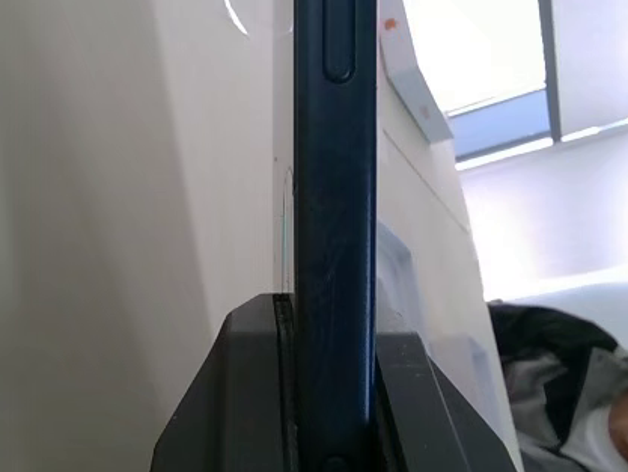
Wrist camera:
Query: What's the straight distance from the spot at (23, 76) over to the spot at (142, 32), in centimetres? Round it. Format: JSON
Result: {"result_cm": 6}
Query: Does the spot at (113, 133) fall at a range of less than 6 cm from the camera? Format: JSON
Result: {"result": false}
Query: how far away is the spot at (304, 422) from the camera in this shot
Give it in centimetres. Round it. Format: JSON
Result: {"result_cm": 6}
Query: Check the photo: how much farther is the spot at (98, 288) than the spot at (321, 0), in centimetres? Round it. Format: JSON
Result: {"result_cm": 5}
